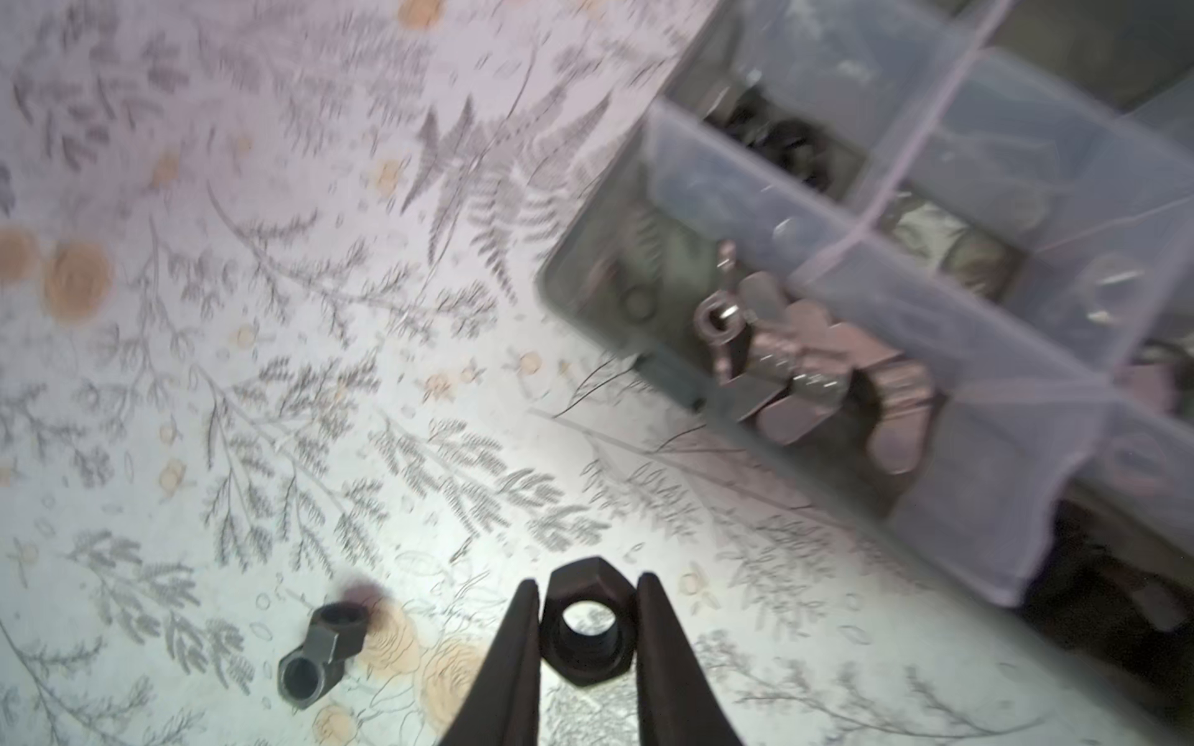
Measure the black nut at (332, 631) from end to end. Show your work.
Physical size ~ 2.1 cm
Edges: (309, 625), (363, 639)
Size in pixels = sqrt((363 - 309)**2 + (639 - 625)**2) = 56 px
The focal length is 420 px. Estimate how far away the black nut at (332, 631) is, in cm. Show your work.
Distance = focal length * physical size / size in pixels = 420 * 2.1 / 56 = 15.8 cm
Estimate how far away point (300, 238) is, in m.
0.199
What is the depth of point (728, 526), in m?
0.170
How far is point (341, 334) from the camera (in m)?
0.192
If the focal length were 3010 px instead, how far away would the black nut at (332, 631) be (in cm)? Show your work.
Distance = focal length * physical size / size in pixels = 3010 * 2.1 / 56 = 112.9 cm
